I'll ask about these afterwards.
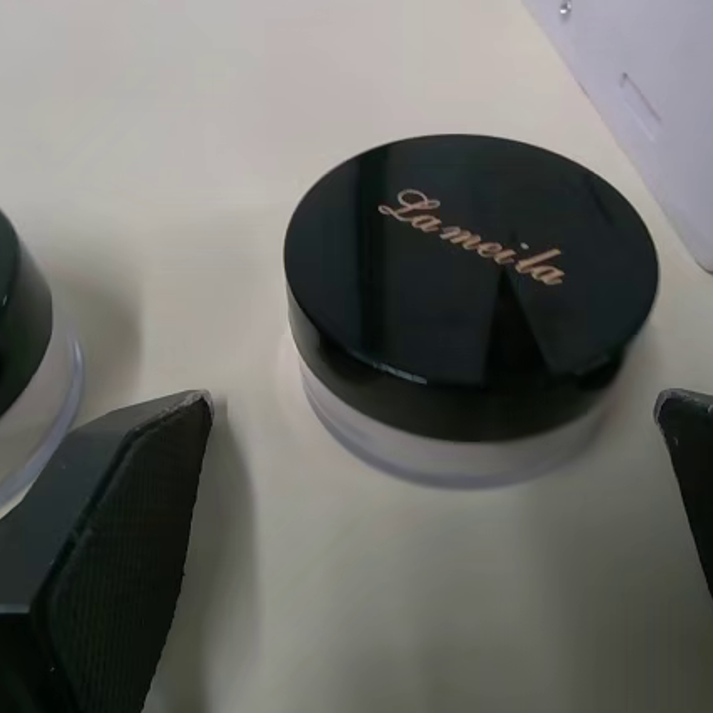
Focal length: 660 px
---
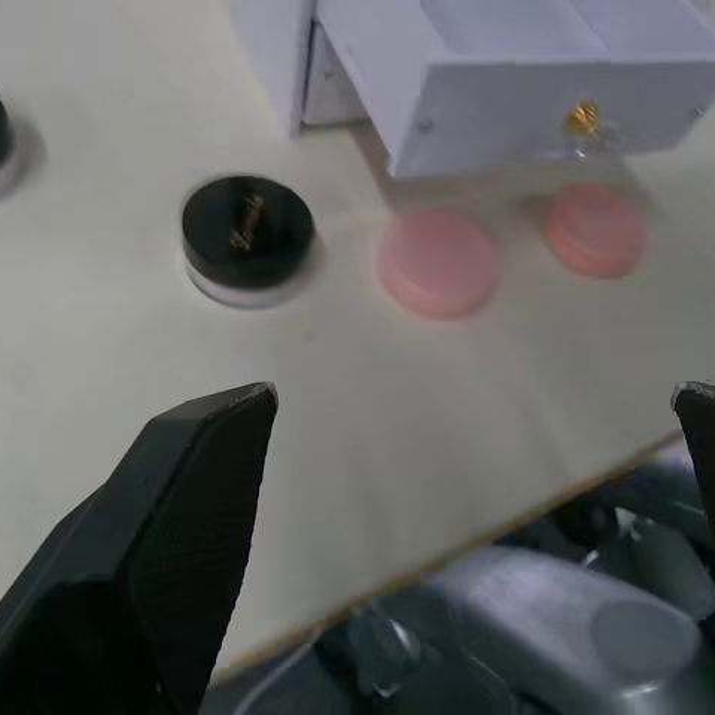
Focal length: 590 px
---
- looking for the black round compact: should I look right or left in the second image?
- left
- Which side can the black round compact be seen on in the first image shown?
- right
